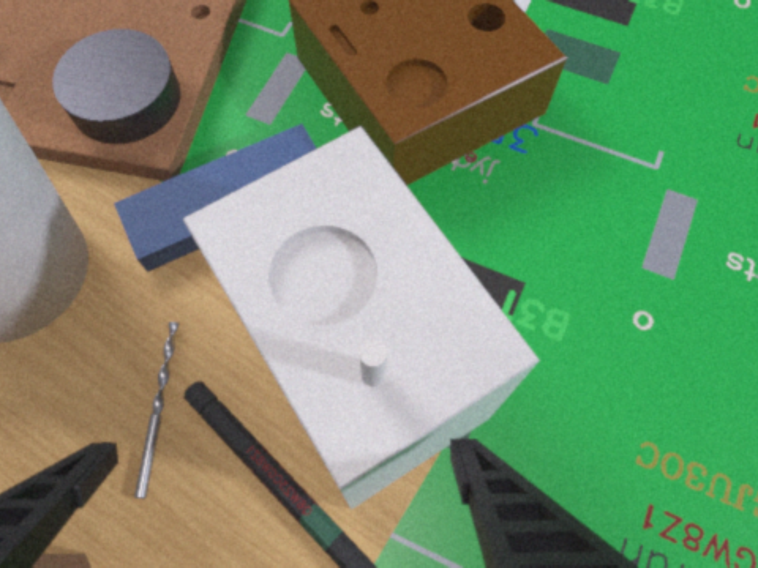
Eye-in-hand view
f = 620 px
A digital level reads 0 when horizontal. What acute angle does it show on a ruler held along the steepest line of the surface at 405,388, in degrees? 0
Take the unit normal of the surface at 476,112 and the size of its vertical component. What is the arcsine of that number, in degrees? 1
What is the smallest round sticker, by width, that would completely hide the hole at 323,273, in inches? 1
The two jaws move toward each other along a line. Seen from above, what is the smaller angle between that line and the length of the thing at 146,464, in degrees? 86
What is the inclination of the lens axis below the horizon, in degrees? 67
